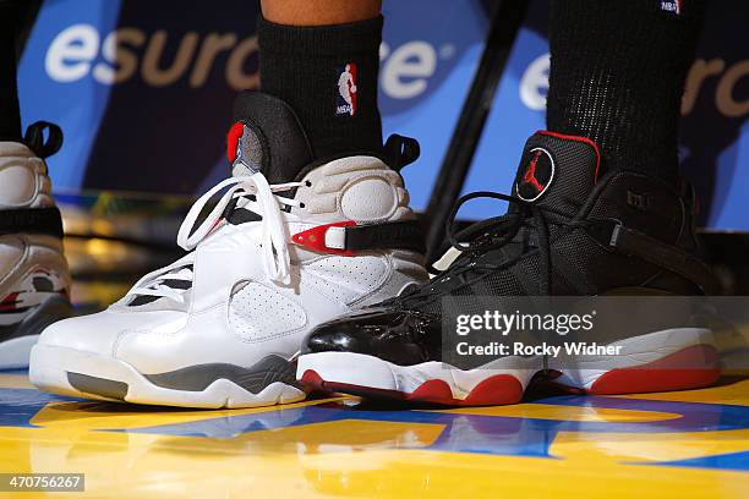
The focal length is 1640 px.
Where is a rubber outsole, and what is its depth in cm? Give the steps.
Location: (518, 376)
Edges: (305, 383), (716, 365)
Apparent size = √((716 − 305)² + (383 − 365)²) = 411 px
Actual size ≈ 29.4 cm
Distance = focal length × actual size ÷ apparent size = 1640 × 29.4 ÷ 411 = 117.3 cm
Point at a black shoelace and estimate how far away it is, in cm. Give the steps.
Location: (492, 240)
Edges: (389, 301), (585, 220)
Apparent size = √((585 − 389)² + (301 − 220)²) = 212 px
Actual size ≈ 15.6 cm
Distance = focal length × actual size ÷ apparent size = 1640 × 15.6 ÷ 212 = 120.7 cm
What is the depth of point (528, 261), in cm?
119.2
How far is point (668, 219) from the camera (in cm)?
122.5
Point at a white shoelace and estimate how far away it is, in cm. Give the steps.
Location: (268, 232)
Edges: (129, 294), (302, 184)
Apparent size = √((302 − 129)² + (294 − 184)²) = 205 px
Actual size ≈ 15.1 cm
Distance = focal length × actual size ÷ apparent size = 1640 × 15.1 ÷ 205 = 120.8 cm
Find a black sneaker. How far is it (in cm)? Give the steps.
Location: (536, 261)
Edges: (301, 378), (690, 228)
Apparent size = √((690 − 301)² + (378 − 228)²) = 417 px
Actual size ≈ 30.5 cm
Distance = focal length × actual size ÷ apparent size = 1640 × 30.5 ÷ 417 = 120.0 cm
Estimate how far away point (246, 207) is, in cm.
122.0
